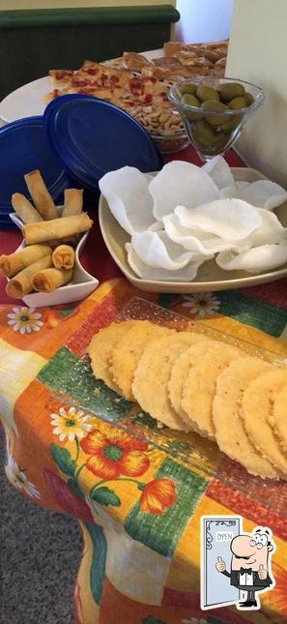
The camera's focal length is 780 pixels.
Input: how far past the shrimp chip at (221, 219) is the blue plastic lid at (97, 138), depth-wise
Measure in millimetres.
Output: 145 millimetres.
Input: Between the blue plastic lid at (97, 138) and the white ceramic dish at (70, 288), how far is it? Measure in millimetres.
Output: 259 millimetres.
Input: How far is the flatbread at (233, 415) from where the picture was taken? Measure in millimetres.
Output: 735 millimetres.
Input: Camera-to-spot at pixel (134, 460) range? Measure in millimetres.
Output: 749 millimetres.
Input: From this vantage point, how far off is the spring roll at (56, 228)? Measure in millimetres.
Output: 896 millimetres.
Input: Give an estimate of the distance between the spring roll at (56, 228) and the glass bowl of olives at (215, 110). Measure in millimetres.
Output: 262 millimetres.
